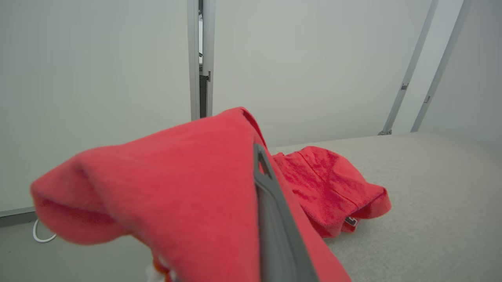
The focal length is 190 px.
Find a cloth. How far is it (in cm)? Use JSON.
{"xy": [339, 199], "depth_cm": 22.3}
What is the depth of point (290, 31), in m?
0.670
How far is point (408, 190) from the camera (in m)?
0.362
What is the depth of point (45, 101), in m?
0.491
